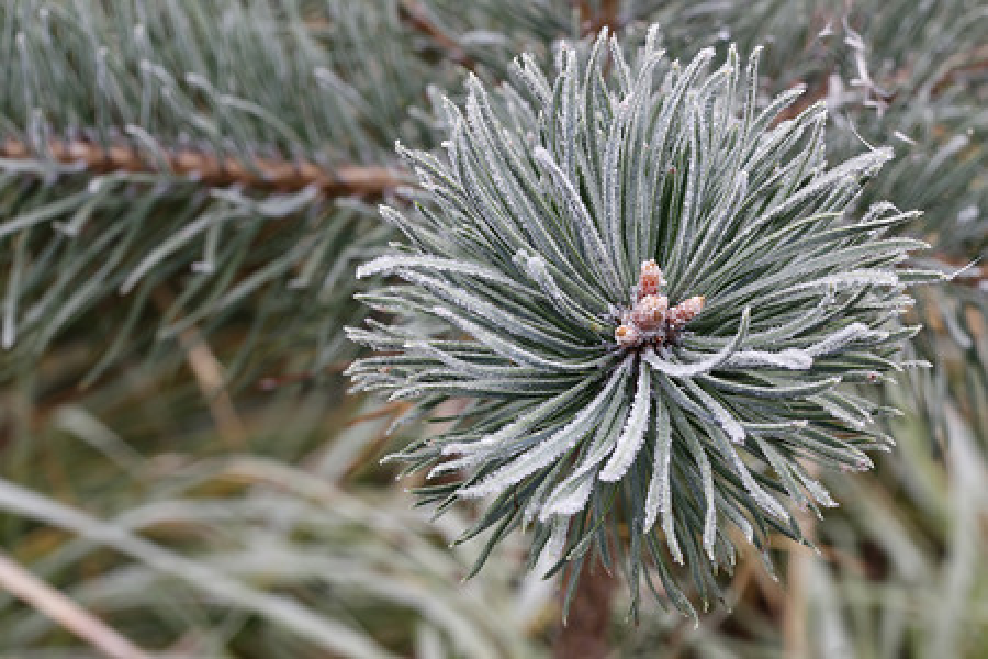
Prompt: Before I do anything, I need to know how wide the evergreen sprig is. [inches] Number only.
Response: 3.5

